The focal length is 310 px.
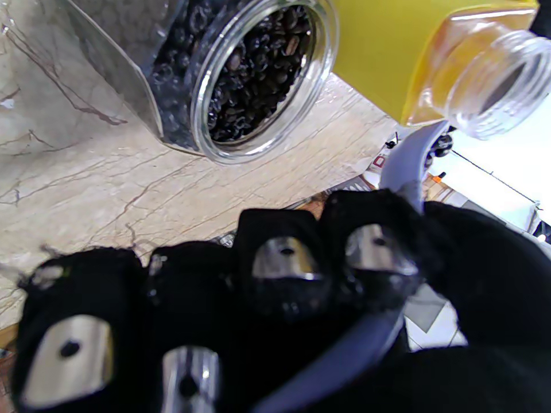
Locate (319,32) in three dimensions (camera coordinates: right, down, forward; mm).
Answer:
(23, -95, 173)

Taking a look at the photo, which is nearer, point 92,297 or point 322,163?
point 92,297

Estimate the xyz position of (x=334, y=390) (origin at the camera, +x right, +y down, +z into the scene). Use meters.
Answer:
(0.013, 0.040, 0.070)

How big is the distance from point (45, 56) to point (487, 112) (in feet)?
0.850

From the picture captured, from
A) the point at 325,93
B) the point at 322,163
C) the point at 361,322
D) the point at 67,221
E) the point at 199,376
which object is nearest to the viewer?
the point at 199,376

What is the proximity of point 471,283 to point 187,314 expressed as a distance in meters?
0.079

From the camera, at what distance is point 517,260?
9.0cm

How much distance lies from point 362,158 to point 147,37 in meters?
0.801

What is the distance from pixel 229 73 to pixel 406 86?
0.087 m

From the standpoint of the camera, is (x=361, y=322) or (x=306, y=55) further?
(x=306, y=55)

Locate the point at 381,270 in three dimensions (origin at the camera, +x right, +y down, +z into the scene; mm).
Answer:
(28, 17, 87)

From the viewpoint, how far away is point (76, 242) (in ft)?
1.088

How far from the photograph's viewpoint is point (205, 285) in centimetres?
8.1

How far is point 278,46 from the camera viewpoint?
0.564ft

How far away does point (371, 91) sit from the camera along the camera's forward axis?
0.177 m

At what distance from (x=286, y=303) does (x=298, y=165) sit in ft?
1.786

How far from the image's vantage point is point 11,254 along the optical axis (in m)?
0.281

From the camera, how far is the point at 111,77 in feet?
0.568

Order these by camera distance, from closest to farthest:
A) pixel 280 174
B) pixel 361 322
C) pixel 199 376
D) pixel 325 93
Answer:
pixel 199 376 < pixel 361 322 < pixel 325 93 < pixel 280 174

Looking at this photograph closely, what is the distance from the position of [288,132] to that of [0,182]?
229 mm

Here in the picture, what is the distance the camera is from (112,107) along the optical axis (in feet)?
0.837

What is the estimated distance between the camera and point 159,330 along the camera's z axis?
0.071 meters

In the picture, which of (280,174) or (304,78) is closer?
(304,78)
